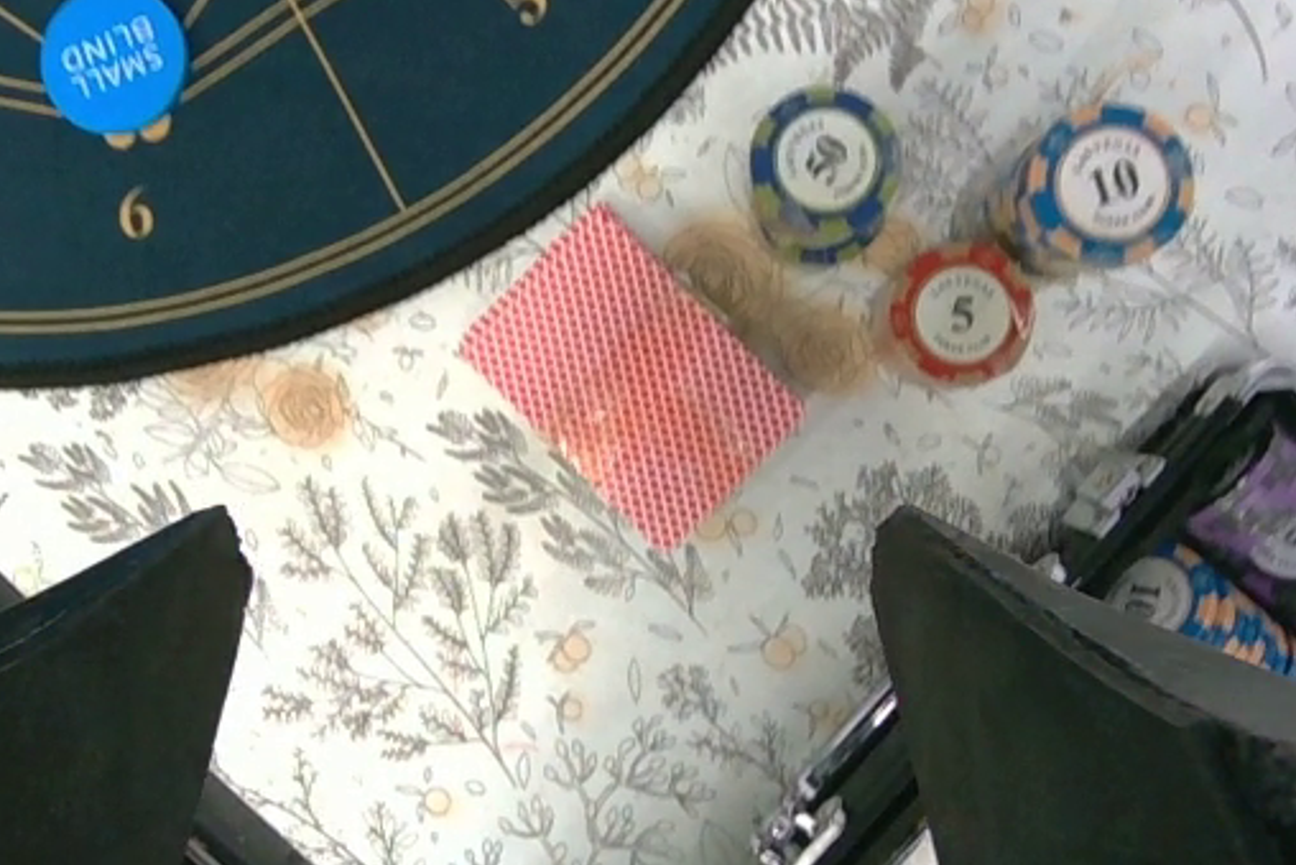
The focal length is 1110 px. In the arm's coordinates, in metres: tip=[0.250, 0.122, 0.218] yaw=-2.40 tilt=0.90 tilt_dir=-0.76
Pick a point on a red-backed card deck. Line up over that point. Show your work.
Red-backed card deck: pixel (621, 368)
Spot straight below the gripper: (614, 468)
Offset right in the image ≈ 0.002 m
Offset up in the image ≈ 0.031 m
Image right, in the arm's axes = (cos(yaw), sin(yaw)) = (cos(-2.40), sin(-2.40)) = (-0.737, -0.675)
Image up, in the arm's axes = (-sin(yaw), cos(yaw)) = (0.675, -0.737)
Move = offset right * image right + offset up * image up = 0.002 * (-0.737, -0.675) + 0.031 * (0.675, -0.737) = (0.019, -0.024) m
New position = tip + move = (0.250, 0.122) + (0.019, -0.024) = (0.269, 0.098) m
Length of the move = sqrt(0.019^2 + (-0.024)^2) = 0.031 m
Lined up already (within 0.02 m)? 0.031 >= 0.02, so no
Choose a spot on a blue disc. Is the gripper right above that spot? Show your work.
Blue disc: pixel (110, 47)
Spot straight below the gripper: (614, 468)
Offset right in the image ≈ -0.167 m
Offset up in the image ≈ 0.138 m
Image right, in the arm's axes = (cos(yaw), sin(yaw)) = (cos(-2.40), sin(-2.40)) = (-0.737, -0.675)
Image up, in the arm's axes = (-sin(yaw), cos(yaw)) = (0.675, -0.737)
Move = offset right * image right + offset up * image up = -0.167 * (-0.737, -0.675) + 0.138 * (0.675, -0.737) = (0.216, 0.011) m
New position = tip + move = (0.250, 0.122) + (0.216, 0.011) = (0.466, 0.133) m
Length of the move = sqrt(0.216^2 + 0.011^2) = 0.216 m
Lined up (within 0.02 m)? 0.216 >= 0.02, so no
